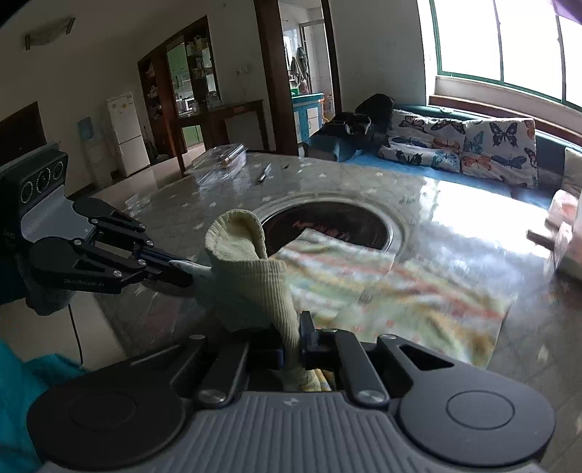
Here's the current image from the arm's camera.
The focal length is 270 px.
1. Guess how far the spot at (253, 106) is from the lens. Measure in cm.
263.5 centimeters
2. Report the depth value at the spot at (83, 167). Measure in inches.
136.1 inches
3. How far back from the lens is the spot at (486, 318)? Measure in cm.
24.8 centimeters
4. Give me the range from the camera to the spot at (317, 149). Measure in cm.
160.5 centimeters
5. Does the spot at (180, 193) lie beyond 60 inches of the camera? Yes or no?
no
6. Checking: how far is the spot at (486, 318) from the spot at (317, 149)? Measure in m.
1.538 meters
